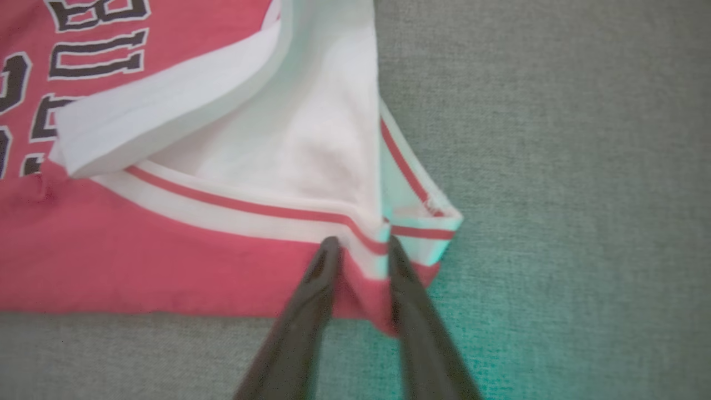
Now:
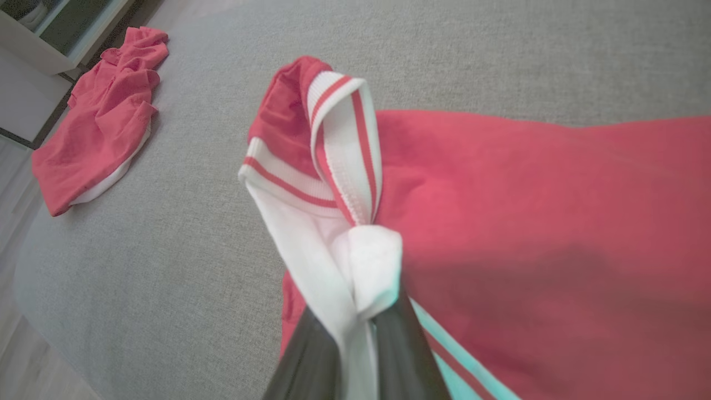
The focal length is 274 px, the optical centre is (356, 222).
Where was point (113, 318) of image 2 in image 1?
out of view
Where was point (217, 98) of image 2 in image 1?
out of view
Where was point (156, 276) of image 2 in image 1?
out of view
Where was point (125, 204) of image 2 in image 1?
out of view
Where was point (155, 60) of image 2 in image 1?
out of view
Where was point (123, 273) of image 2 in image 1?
out of view
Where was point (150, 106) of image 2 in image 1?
out of view
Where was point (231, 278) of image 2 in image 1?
out of view
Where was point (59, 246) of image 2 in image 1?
out of view
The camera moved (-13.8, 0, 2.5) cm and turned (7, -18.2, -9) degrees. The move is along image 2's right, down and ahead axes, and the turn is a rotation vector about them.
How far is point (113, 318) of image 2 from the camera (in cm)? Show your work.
In image 1: out of view, so can't triangulate
Depth ≈ 22.0 cm
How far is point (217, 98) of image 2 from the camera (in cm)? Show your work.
In image 1: out of view, so can't triangulate
Depth ≈ 25.3 cm
